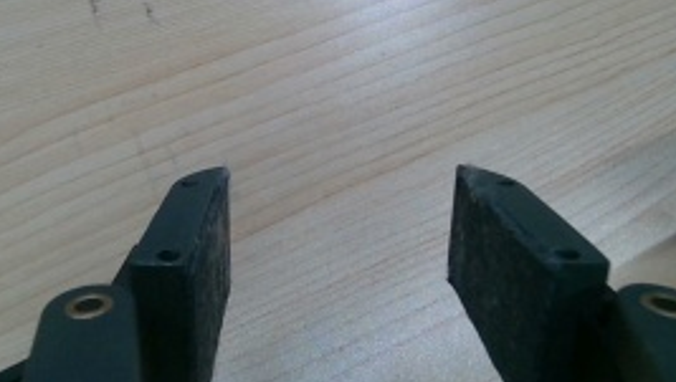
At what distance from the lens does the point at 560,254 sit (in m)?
0.08

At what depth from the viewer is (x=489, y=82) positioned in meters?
0.20

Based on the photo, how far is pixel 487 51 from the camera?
20.9 centimetres

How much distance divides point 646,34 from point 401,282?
144mm

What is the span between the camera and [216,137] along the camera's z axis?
0.594 ft

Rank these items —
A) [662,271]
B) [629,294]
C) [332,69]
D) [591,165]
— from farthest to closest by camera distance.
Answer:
1. [332,69]
2. [591,165]
3. [662,271]
4. [629,294]

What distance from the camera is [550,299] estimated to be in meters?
0.07

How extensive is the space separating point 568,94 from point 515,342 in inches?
5.38

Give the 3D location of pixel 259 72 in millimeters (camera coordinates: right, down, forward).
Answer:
(-29, -44, 199)

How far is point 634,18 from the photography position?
22.1 cm

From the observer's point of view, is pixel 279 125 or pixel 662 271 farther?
pixel 279 125

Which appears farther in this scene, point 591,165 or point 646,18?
point 646,18

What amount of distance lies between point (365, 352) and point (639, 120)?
123 millimetres

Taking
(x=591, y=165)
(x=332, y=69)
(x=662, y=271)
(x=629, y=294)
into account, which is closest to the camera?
(x=629, y=294)

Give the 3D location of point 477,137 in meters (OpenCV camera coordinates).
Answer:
(0.045, -0.018, 0.184)

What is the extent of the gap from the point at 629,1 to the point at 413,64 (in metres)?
0.10

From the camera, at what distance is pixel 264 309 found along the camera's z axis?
0.15 meters

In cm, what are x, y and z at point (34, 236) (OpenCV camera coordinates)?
(-9.2, 1.4, 15.7)

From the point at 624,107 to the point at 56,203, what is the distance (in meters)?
0.19

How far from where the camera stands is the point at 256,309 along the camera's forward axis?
0.15 m

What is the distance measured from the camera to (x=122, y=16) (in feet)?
0.71

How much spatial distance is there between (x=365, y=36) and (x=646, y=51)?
0.10 metres

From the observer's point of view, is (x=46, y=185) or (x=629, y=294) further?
(x=46, y=185)
